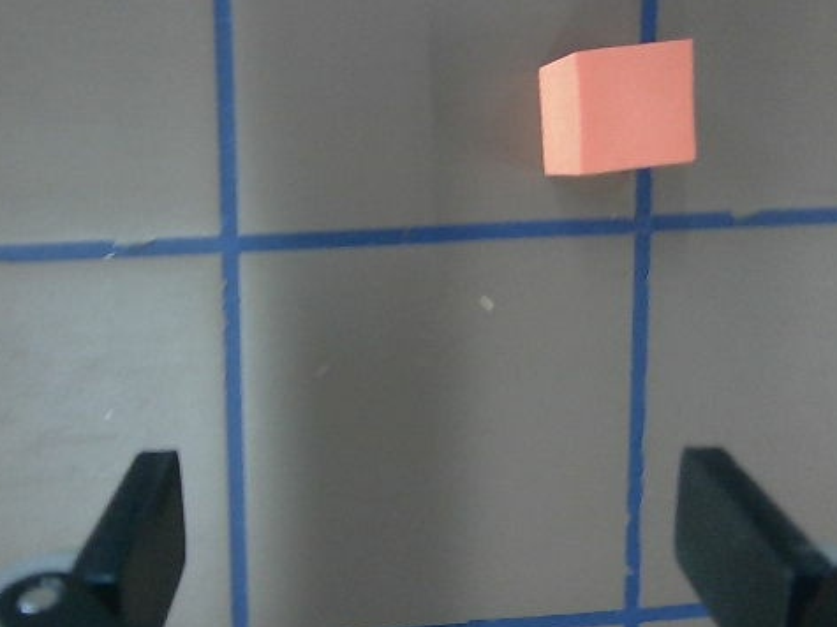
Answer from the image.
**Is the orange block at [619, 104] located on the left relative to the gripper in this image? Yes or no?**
No

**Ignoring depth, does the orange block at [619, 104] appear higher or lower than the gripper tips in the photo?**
Higher

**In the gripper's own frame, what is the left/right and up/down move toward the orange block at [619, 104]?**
Right by 108 mm and up by 64 mm

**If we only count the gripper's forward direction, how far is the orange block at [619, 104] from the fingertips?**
Around 278 mm

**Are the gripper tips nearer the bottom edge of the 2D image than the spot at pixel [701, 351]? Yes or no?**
Yes

